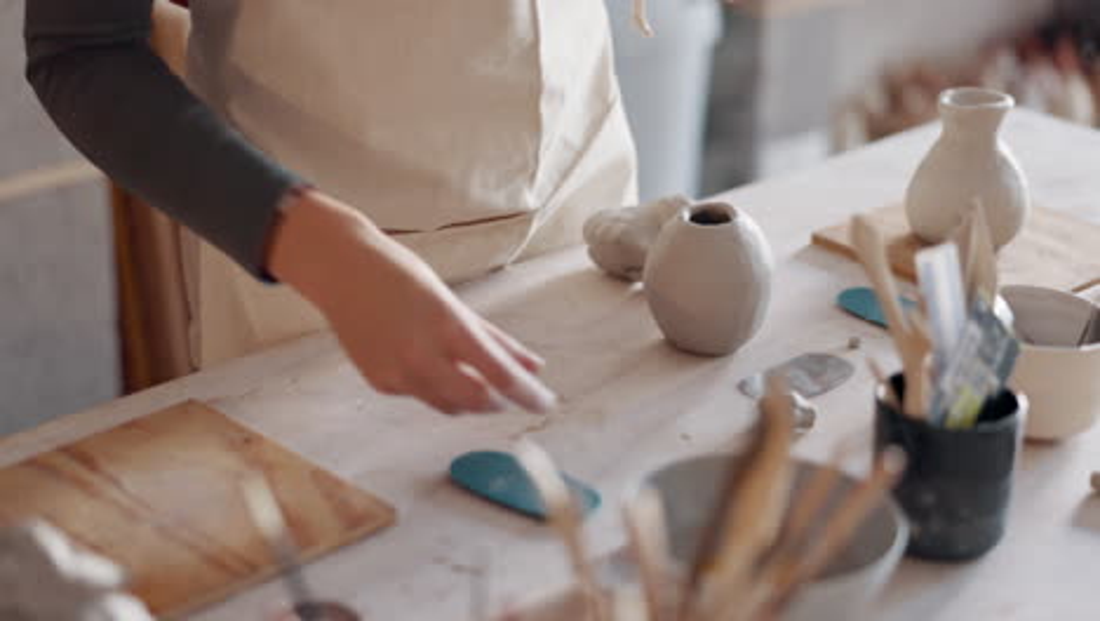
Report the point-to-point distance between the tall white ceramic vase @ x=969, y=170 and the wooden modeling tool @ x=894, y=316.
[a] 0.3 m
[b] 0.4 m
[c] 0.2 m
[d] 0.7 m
b
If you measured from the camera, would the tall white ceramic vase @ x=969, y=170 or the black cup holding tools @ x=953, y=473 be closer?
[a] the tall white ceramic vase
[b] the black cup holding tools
b
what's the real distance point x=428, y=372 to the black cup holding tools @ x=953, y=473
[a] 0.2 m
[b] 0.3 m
b
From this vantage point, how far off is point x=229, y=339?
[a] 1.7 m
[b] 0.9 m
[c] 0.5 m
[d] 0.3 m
a
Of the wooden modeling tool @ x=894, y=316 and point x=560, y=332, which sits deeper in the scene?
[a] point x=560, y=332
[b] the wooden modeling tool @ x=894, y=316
a
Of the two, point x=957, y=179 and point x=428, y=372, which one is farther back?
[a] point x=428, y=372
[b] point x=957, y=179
b
